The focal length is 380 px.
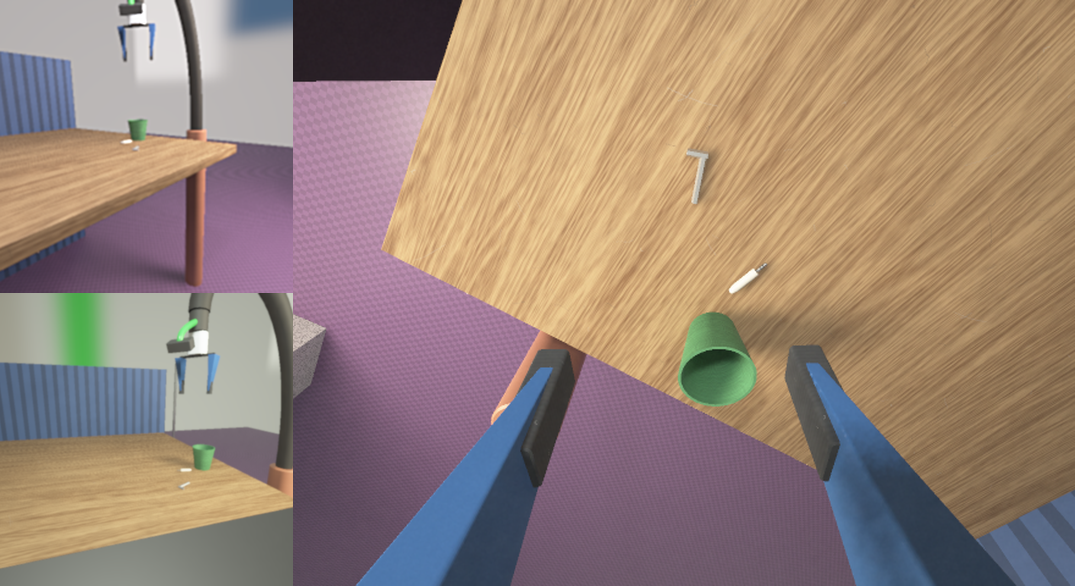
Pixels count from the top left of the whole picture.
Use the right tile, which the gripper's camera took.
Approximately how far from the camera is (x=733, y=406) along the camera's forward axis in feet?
1.685

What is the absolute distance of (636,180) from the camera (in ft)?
1.190

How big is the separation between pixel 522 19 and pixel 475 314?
125.9 cm

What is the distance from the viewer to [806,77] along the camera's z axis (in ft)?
1.051

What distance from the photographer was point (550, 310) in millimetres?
436

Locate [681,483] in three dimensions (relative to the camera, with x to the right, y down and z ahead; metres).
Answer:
(-0.009, 0.927, 1.839)

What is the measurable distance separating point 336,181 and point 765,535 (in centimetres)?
242.3

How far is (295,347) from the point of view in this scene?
127.2 centimetres

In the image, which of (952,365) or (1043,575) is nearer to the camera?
(952,365)

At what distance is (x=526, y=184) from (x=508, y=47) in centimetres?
11.2

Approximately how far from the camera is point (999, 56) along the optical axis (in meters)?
0.313

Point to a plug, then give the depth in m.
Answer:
[746,279], 0.406 m

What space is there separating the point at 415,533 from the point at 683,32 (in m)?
0.351

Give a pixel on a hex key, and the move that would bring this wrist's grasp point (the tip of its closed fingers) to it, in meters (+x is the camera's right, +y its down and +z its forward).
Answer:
[700, 170], offset (0.017, -0.137, 0.229)

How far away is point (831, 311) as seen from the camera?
1.435ft

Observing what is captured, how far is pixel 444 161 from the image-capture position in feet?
1.161

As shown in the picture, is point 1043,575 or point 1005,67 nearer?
point 1005,67

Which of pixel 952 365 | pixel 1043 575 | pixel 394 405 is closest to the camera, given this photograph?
pixel 952 365

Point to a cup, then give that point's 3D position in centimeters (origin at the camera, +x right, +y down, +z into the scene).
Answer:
(716, 366), at (3.8, 8.6, 43.9)

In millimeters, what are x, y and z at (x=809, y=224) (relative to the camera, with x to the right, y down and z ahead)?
(128, -70, 385)
